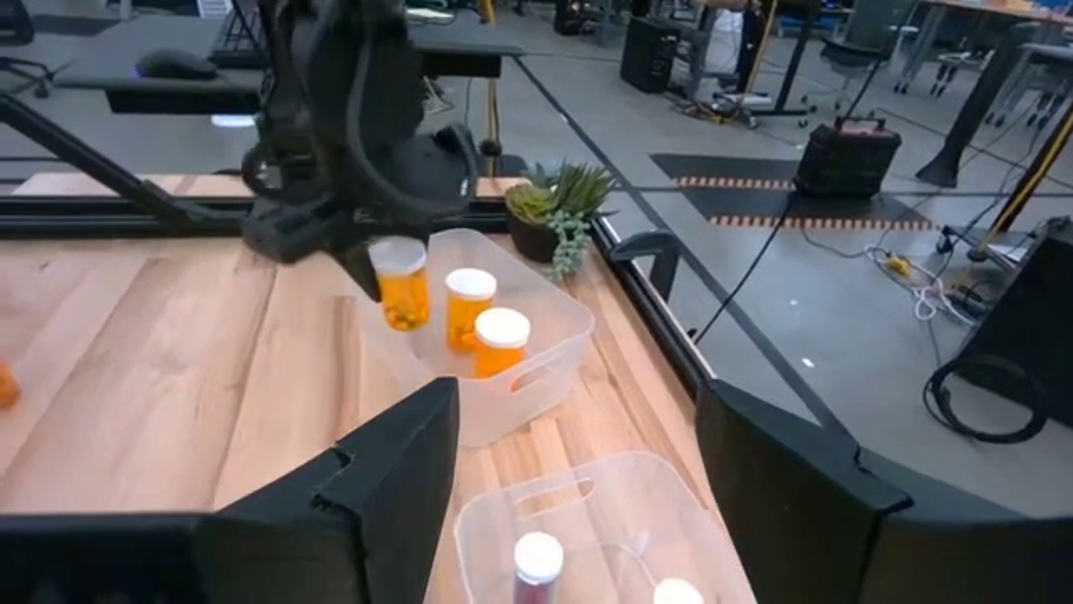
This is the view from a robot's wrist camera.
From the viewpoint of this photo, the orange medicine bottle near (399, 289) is 16.6 in away.
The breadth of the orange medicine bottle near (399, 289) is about 1.4 in.
